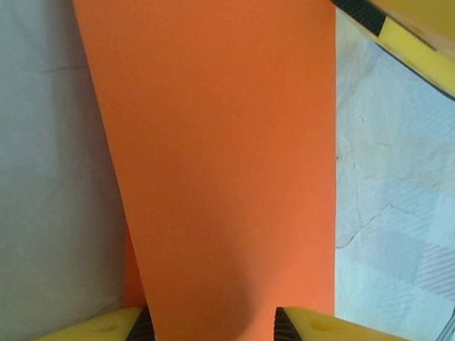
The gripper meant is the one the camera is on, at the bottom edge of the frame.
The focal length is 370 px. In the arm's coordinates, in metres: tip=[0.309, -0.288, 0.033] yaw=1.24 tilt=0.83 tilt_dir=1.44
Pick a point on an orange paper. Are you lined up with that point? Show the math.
Orange paper: at (210, 53)
Spot straight below the gripper: (190, 312)
Error right in the picture ≈ 0.012 m
Error up in the picture ≈ 0.066 m
Picture right, in the arm's axes = (cos(yaw), sin(yaw)) = (cos(1.24), sin(1.24)) = (0.325, 0.946)
Picture up, in the arm's axes = (-sin(yaw), cos(yaw)) = (-0.946, 0.325)
Move = error right * picture right + error up * picture up = 0.012 * (0.325, 0.946) + 0.066 * (-0.946, 0.325) = (-0.059, 0.033) m
New position = tip + move = (0.309, -0.288) + (-0.059, 0.033) = (0.250, -0.255) m
Length of the move = sqrt((-0.059)^2 + 0.033^2) = 0.068 m
Lined up (within 0.02 m)? 0.068 >= 0.02, so no
